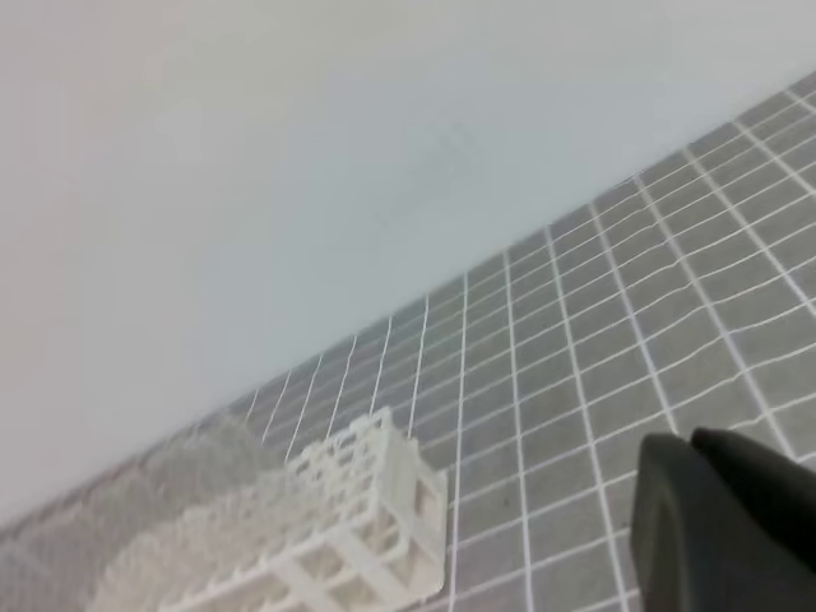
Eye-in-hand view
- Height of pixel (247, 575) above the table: 2.5 inches
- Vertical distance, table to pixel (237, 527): 3.2 inches
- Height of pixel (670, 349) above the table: 0.0 inches
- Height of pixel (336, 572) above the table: 1.5 inches
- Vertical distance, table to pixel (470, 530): 0.0 inches
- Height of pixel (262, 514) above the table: 3.2 inches
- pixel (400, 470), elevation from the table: 2.0 inches
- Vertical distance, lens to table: 10.9 inches
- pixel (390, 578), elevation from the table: 1.0 inches
